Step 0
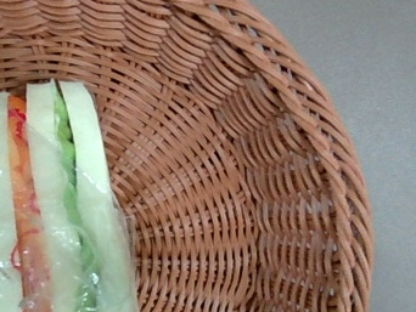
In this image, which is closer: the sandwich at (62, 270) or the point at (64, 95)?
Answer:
the sandwich at (62, 270)
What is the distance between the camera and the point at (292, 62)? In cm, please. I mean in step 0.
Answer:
about 19.9 cm
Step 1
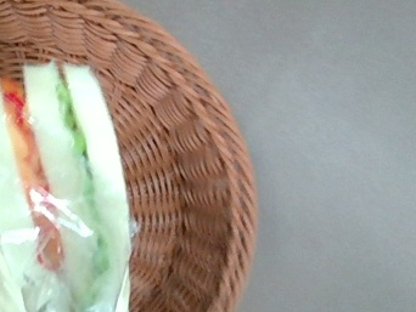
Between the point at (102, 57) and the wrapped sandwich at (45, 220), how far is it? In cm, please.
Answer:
about 18.3 cm
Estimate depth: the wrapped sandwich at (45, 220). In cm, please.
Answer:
about 11.9 cm
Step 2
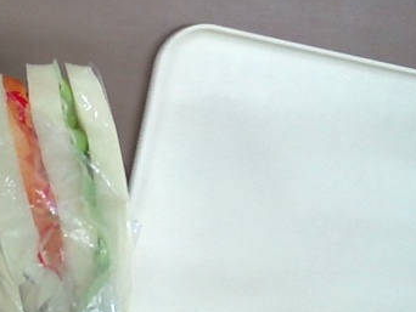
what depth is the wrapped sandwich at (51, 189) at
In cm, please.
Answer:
about 12.0 cm
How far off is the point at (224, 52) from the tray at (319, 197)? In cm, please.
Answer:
about 14.3 cm
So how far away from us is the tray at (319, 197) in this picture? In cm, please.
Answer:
about 40.0 cm
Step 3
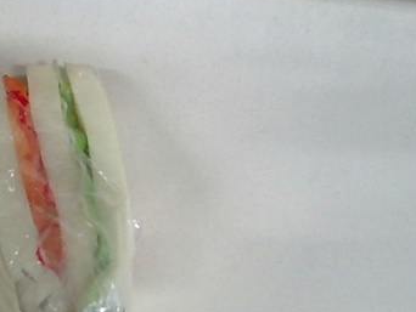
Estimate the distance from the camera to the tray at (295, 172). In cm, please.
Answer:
about 24.7 cm
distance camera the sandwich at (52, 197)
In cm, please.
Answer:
about 13.4 cm
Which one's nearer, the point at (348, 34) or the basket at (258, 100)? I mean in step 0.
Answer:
the basket at (258, 100)
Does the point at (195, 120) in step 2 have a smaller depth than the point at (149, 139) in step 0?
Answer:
no
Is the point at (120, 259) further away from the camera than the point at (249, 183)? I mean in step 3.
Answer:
no
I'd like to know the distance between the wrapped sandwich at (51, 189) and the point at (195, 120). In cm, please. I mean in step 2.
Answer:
about 24.2 cm
